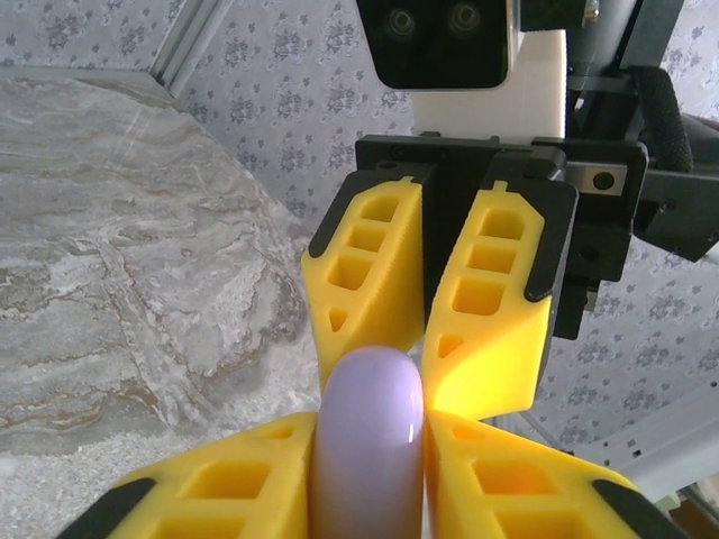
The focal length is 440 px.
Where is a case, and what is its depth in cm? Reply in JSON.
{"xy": [370, 460], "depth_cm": 7.0}
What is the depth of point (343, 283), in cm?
12.5
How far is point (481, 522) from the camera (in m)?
0.052
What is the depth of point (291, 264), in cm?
59.3
